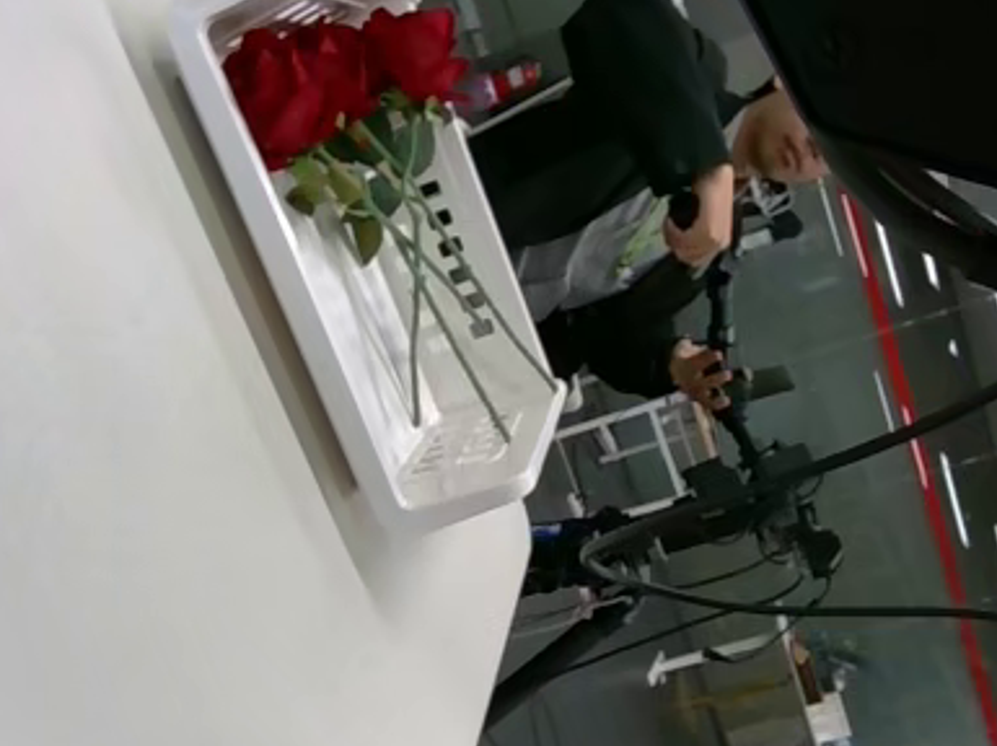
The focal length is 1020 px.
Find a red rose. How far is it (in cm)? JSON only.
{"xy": [415, 55], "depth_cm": 70.4}
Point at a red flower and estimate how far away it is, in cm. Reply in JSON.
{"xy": [291, 94], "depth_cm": 61.2}
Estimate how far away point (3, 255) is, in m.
0.43
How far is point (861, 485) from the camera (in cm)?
611.6
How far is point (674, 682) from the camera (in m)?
5.63
